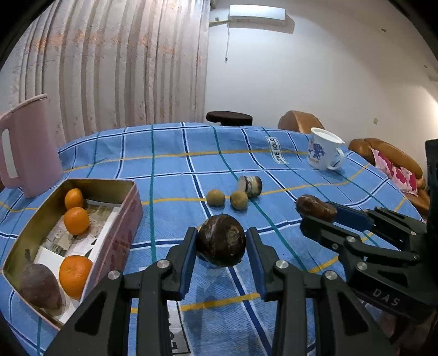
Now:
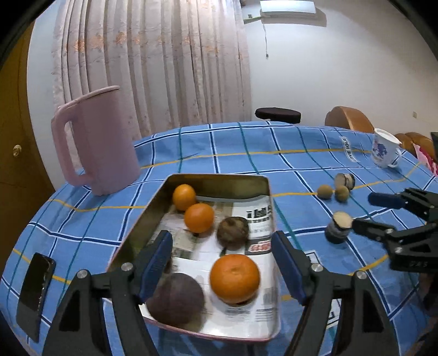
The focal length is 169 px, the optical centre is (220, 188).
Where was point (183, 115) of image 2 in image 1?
[130, 117]
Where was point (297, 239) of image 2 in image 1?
[156, 250]
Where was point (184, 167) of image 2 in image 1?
[93, 171]
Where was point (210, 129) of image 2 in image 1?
[123, 132]
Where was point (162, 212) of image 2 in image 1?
[60, 214]
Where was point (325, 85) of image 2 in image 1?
[282, 90]
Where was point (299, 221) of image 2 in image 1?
[168, 231]
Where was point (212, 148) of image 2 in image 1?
[121, 151]
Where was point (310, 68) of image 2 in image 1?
[268, 73]
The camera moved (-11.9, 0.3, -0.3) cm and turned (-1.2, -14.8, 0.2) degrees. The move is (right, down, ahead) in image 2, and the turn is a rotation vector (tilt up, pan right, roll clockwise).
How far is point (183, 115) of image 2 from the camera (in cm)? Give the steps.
Same point in image 1: (130, 117)
Lens distortion: too large to triangulate
Depth ~ 131.0 cm
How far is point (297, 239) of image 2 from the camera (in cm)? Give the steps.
Same point in image 1: (156, 250)
Lens distortion: too large to triangulate
Depth ~ 18.6 cm
